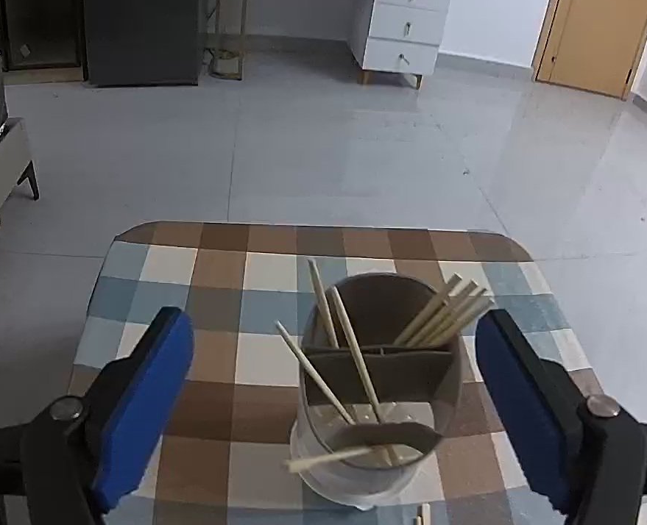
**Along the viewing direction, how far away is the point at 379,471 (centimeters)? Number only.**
28.6

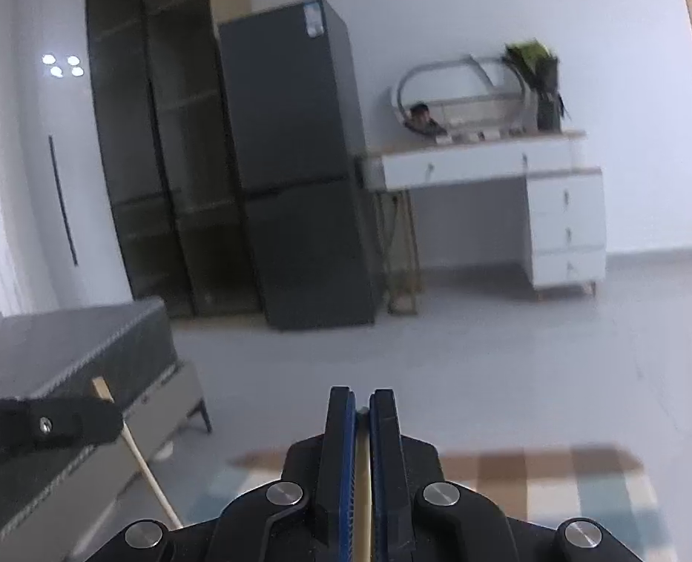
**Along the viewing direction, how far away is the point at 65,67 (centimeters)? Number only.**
199.3

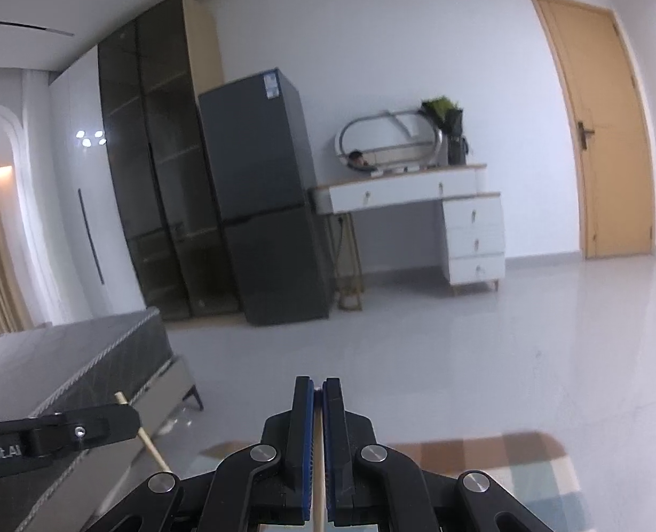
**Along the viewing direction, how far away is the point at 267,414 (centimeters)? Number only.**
107.3

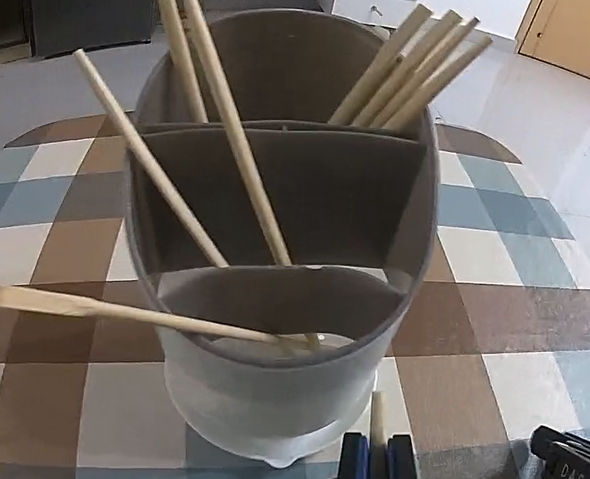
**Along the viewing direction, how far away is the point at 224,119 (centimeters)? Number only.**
14.9

